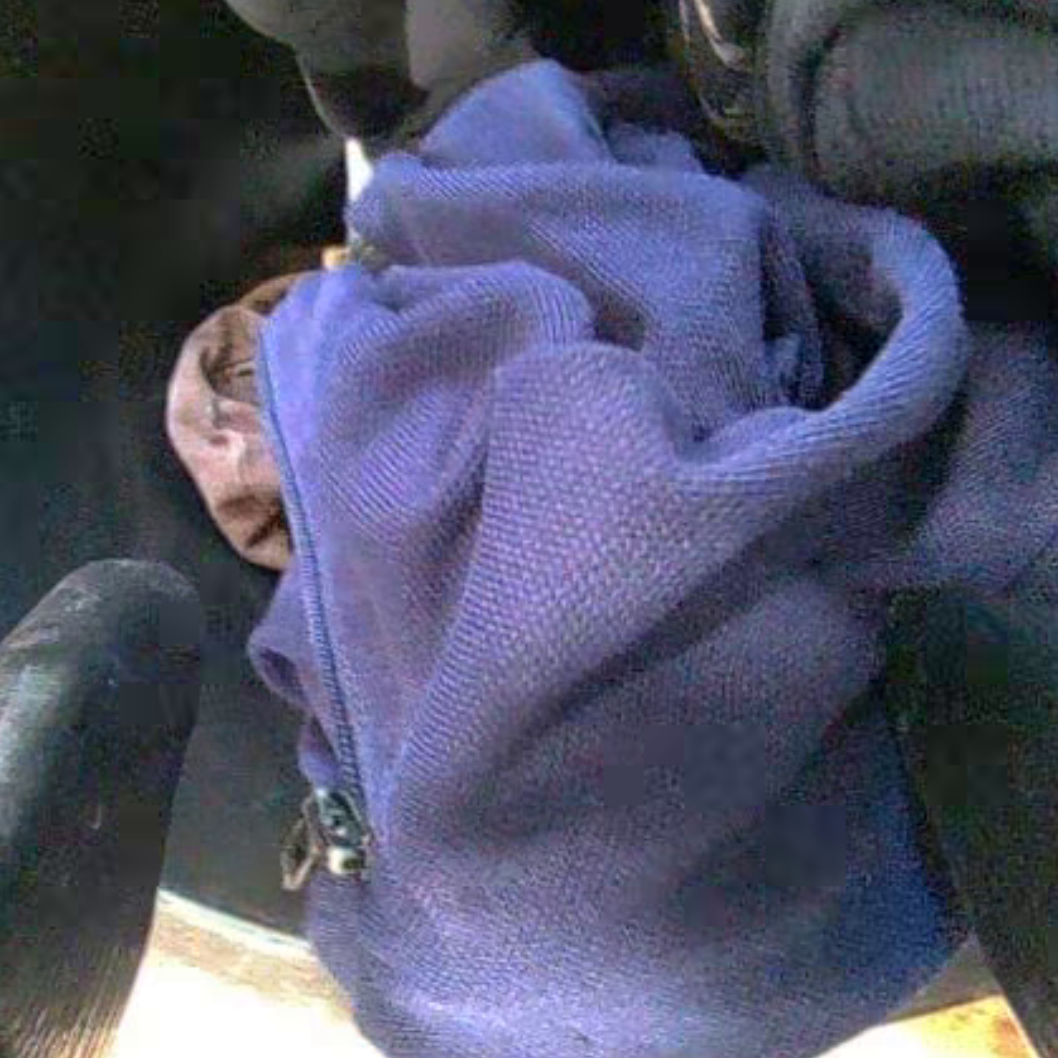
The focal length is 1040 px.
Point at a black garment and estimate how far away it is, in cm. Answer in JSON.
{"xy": [943, 66], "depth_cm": 8.8}
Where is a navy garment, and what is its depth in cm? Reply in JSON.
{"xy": [624, 453], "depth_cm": 8.0}
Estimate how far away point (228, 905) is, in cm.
13.9
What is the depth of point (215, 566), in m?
0.303
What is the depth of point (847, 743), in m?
0.096
